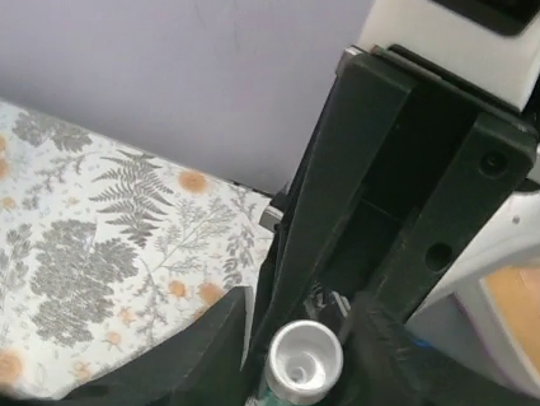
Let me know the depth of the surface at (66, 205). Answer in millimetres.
588 mm.
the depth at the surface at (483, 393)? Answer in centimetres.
6.8 cm.
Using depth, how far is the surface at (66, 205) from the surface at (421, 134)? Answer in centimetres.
51.6 cm.
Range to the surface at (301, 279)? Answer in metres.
0.157 m.
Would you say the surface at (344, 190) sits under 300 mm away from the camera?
Yes.
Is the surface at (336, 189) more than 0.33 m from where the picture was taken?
No.
